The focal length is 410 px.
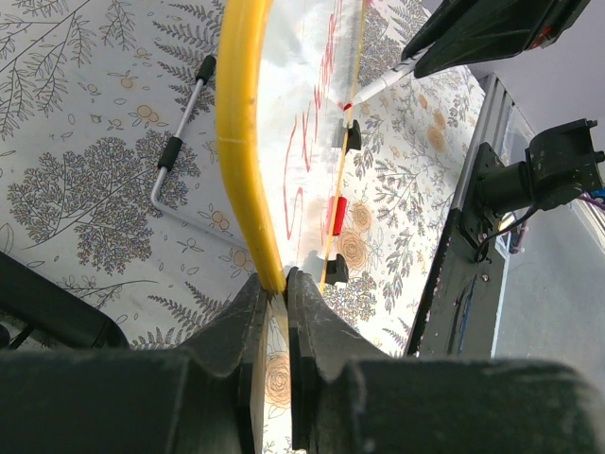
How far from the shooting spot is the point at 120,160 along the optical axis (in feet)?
0.916

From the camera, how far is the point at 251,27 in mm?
65

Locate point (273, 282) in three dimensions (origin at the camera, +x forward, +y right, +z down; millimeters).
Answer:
(114, -8, 16)

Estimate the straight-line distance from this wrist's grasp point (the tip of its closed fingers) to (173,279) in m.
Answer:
0.154

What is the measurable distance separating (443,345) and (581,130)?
30.2 cm

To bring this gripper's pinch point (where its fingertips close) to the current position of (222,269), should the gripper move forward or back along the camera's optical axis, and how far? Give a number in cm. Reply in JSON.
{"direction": "forward", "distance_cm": 15.5}

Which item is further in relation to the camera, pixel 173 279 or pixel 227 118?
pixel 173 279

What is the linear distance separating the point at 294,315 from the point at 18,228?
0.211 metres

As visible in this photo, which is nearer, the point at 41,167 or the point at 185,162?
the point at 41,167

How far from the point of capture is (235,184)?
0.078 metres

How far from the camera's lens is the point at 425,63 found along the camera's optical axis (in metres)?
0.289

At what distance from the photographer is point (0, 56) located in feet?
0.817

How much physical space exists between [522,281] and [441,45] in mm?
458

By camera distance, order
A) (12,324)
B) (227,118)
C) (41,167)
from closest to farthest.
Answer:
(227,118)
(12,324)
(41,167)

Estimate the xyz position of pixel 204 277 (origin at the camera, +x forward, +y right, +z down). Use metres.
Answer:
(0.293, -0.071, 0.037)

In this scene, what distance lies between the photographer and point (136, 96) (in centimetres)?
30.1

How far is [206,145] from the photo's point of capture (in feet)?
1.072

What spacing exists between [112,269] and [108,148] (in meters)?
0.085

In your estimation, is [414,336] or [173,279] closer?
[173,279]

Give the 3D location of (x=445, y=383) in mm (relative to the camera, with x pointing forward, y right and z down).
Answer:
(33, 11, 13)

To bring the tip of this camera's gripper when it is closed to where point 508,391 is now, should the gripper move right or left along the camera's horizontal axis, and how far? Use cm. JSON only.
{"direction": "right", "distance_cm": 2.4}

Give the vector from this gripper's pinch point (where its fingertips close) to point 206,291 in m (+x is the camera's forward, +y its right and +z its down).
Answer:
(0.141, -0.062, 0.026)

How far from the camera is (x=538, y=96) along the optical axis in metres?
0.788

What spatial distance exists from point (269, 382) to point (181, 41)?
28.9 cm

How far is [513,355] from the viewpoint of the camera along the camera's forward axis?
0.540m

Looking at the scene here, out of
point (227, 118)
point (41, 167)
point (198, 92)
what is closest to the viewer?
point (227, 118)
